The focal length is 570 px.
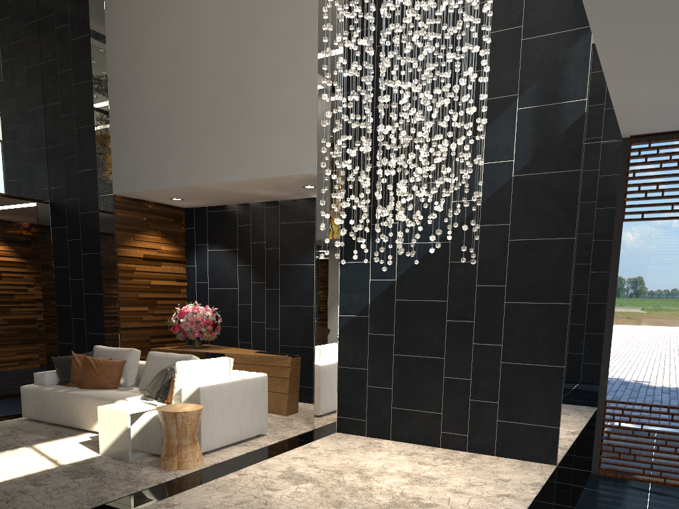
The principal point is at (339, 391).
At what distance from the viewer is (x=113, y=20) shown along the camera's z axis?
7219 millimetres

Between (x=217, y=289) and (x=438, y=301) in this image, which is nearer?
(x=438, y=301)

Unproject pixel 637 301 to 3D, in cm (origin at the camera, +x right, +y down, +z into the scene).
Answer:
(247, -75, 474)

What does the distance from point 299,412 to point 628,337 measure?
4.01m

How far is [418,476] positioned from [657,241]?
2714 mm

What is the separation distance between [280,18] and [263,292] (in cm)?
336

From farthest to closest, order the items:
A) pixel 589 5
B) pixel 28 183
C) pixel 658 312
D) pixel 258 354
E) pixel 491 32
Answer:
pixel 28 183
pixel 258 354
pixel 491 32
pixel 658 312
pixel 589 5

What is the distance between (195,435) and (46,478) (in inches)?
47.8

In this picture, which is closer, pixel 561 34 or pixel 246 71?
pixel 561 34

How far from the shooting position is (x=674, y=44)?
2912 mm

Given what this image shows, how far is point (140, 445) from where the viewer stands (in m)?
5.34

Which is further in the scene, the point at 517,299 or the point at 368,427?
the point at 368,427

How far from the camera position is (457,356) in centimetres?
558

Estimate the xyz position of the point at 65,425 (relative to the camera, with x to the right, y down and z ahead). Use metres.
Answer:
(-3.09, 0.38, 6.45)

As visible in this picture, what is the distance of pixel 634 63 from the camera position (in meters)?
3.15

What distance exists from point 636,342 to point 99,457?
4.81 m

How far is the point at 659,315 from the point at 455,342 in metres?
1.74

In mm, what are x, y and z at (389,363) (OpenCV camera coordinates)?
(521, -294, 5947)

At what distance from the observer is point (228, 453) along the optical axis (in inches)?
214

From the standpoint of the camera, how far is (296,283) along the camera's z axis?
7.91 meters

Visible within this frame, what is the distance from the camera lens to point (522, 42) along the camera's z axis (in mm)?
4917

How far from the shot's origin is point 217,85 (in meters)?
6.56

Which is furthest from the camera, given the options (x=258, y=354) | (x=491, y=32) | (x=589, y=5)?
(x=258, y=354)
